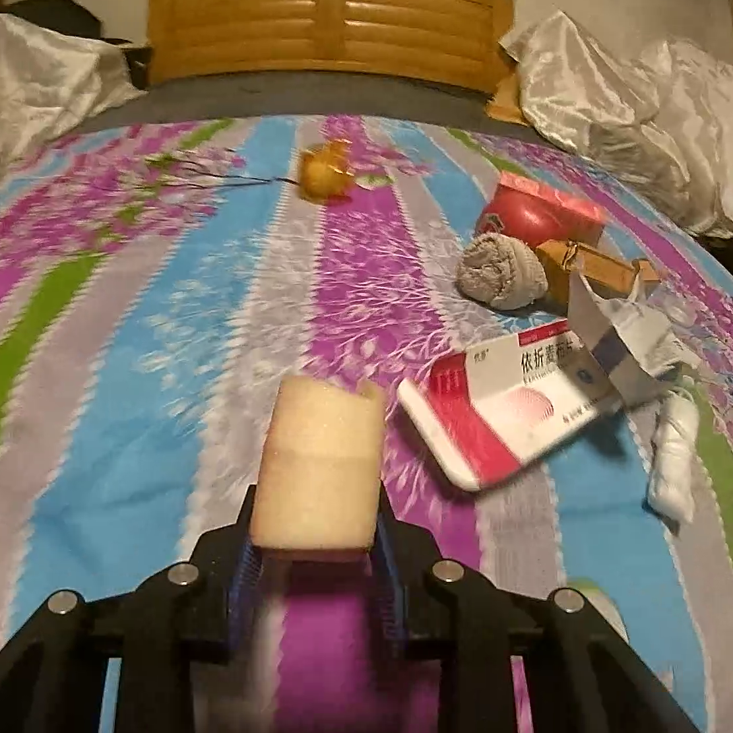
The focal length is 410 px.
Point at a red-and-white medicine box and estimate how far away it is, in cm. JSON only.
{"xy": [505, 412], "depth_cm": 16.2}
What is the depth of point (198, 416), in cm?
17.6
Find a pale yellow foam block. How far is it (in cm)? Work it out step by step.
Pixel: (320, 459)
Endpoints: (260, 464), (380, 475)
Size in the image = √((380 − 260)² + (475 − 464)²) = 121 px
Real size ≈ 3.2 cm
Distance from the camera = focal length × real size / size in the image = 410 × 3.2 / 121 = 10.8 cm
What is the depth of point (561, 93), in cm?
79.9
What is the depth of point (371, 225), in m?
0.320
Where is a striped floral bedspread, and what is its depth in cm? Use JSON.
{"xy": [50, 359], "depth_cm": 20.1}
